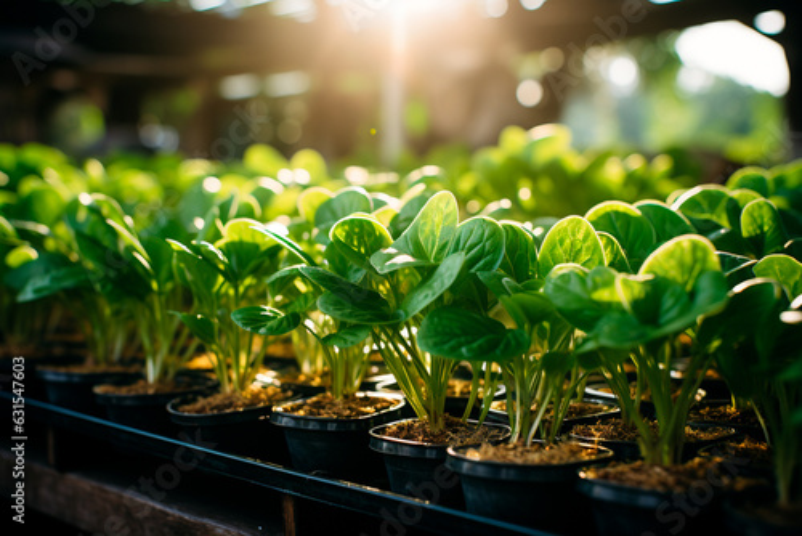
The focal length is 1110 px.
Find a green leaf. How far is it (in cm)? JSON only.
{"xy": [469, 336], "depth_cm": 66.5}
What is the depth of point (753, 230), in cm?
76.7
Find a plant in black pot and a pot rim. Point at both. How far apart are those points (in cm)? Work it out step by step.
Plant in black pot: pixel (398, 315), depth ≈ 69.8 cm
Pot rim: pixel (522, 469), depth ≈ 66.5 cm
Gap in the image plane ≈ 11.7 cm
Depth gap = 69.8 - 66.5 = 3.3 cm
Distance = sqrt(gap in the image plane^2 + depth gap^2) = sqrt(11.7^2 + 3.3^2) = 12.2 cm
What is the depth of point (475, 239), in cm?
71.3
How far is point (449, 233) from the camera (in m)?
0.708
